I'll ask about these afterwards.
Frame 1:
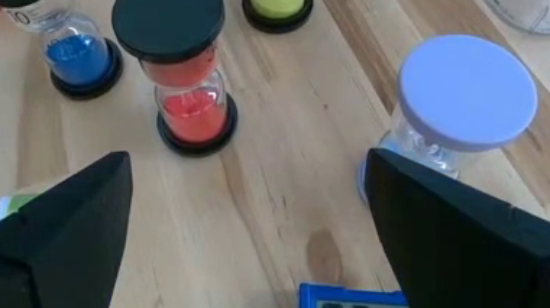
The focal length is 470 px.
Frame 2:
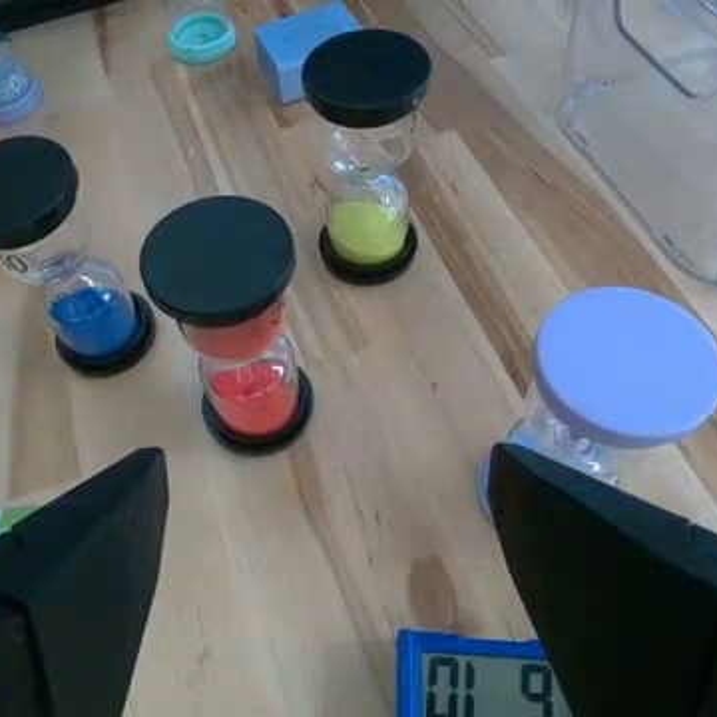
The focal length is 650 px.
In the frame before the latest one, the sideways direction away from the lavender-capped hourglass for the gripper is left.
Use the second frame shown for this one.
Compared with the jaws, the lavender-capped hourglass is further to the right in the image.
